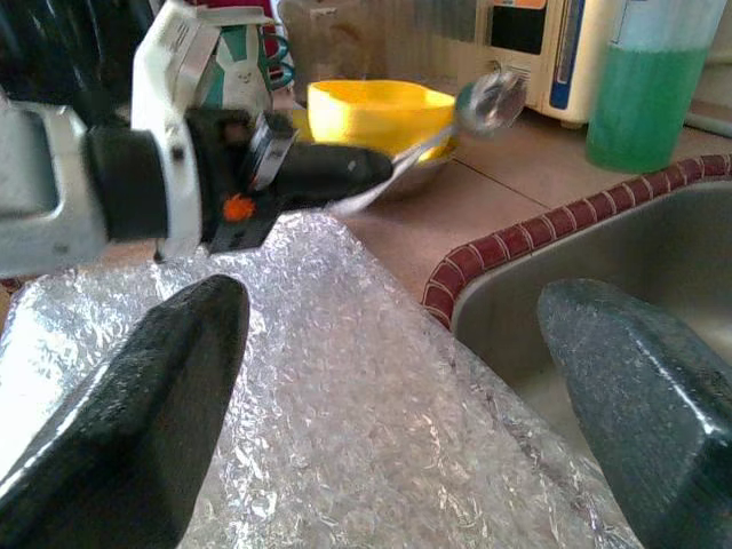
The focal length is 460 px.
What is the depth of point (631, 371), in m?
0.07
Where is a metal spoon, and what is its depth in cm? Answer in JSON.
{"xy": [488, 103], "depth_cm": 29.6}
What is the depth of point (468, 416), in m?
0.15
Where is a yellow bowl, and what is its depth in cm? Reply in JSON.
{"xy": [382, 114], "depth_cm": 27.3}
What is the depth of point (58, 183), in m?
0.15
